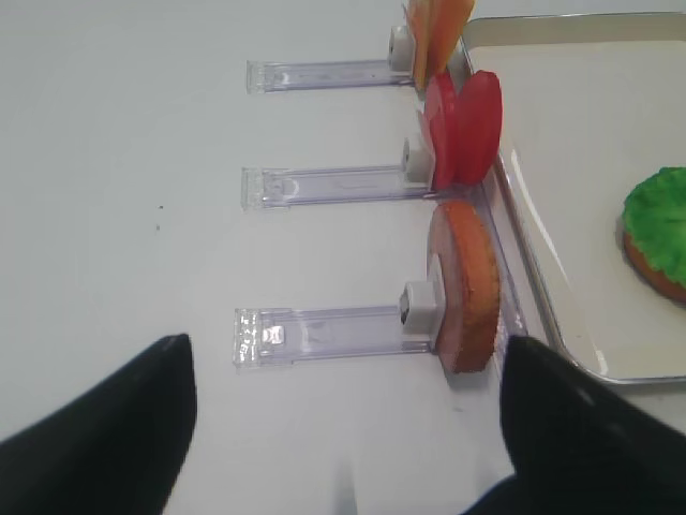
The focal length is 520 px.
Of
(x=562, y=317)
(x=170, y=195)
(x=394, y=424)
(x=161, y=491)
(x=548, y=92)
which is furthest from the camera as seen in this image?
(x=548, y=92)

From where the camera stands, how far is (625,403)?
8.7 cm

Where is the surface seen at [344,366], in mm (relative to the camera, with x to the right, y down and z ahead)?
(0, 83, 329)

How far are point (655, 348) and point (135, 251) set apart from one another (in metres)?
0.35

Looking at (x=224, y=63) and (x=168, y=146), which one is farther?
(x=224, y=63)

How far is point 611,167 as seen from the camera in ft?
1.39

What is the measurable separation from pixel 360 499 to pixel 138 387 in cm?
22.7

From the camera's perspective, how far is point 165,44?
0.52 meters

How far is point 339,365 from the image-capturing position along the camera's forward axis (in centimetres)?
32.9

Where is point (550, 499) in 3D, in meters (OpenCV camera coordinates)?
(0.039, 0.051, 0.101)

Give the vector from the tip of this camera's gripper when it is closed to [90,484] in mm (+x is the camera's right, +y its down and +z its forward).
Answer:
(-40, 10, -41)

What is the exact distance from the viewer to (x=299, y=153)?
43.5 cm

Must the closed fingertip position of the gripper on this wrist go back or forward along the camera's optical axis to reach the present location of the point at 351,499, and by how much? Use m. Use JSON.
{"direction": "forward", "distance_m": 0.165}

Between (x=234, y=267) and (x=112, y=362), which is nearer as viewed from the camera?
(x=112, y=362)

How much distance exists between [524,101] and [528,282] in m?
0.19

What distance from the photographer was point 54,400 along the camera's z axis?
0.32 metres

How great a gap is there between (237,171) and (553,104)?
28.2 cm

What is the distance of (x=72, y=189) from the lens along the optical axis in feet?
1.35

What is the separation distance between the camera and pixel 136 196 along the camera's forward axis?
40.8 cm

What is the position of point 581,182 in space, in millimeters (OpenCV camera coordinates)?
(186, -40, 415)

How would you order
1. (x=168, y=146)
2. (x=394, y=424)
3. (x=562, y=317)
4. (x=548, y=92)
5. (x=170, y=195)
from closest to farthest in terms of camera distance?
(x=394, y=424) < (x=562, y=317) < (x=170, y=195) < (x=168, y=146) < (x=548, y=92)

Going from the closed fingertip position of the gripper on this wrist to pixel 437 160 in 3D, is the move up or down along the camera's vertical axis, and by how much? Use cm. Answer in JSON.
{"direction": "up", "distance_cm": 8.0}

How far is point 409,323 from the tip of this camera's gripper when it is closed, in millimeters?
201

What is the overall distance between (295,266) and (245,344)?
0.07 metres

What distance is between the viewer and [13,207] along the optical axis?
0.40m

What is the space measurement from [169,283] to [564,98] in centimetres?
36.8

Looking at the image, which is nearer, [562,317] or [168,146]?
[562,317]
